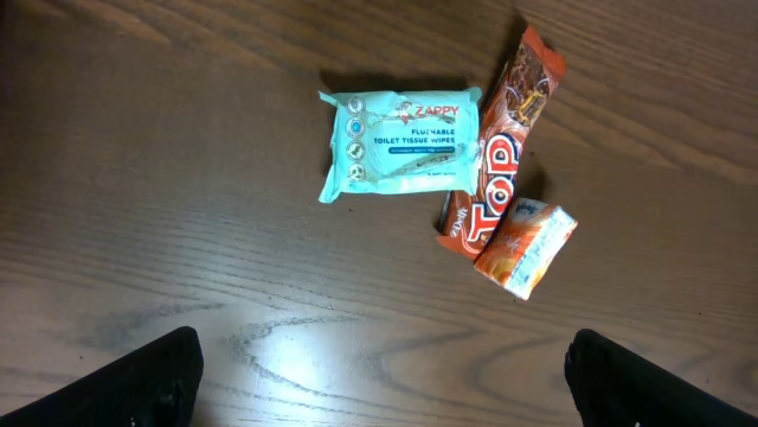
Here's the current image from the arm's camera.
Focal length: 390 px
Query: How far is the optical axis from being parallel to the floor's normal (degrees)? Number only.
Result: 15
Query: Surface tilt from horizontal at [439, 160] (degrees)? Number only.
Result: 3
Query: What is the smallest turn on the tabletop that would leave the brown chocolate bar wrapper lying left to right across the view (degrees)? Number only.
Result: 67
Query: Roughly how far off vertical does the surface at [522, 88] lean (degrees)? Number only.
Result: 77
